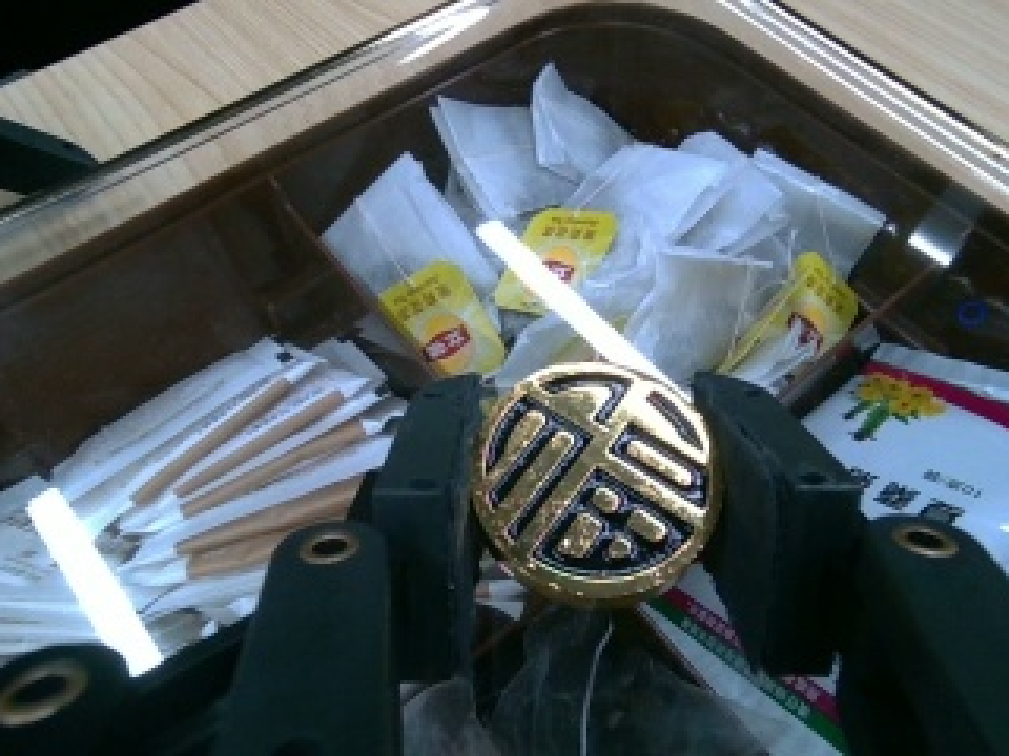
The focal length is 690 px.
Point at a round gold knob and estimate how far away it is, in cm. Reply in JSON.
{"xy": [597, 474], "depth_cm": 8.9}
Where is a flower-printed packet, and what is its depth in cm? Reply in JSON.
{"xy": [966, 426], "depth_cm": 15.6}
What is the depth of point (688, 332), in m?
0.164
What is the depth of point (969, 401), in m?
0.162
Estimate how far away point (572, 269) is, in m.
0.169
